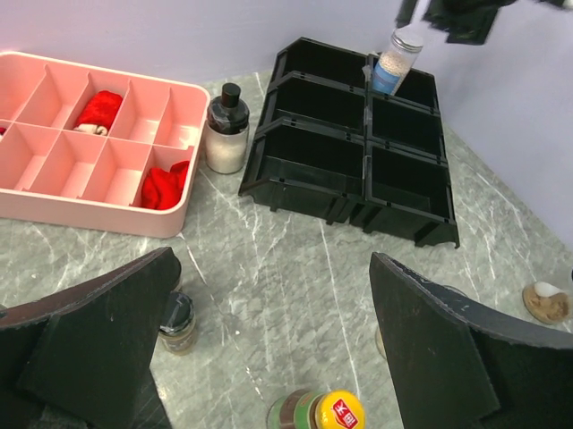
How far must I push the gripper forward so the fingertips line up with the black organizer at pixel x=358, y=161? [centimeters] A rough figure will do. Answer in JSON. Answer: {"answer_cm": 35}
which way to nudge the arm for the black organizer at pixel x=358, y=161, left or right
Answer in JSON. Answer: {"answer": "right"}
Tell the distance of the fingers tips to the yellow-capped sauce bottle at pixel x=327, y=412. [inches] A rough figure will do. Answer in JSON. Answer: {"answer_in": 6}
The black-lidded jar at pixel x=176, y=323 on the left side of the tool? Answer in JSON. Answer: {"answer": true}
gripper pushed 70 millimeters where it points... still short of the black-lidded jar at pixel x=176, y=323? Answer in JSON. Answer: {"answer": false}
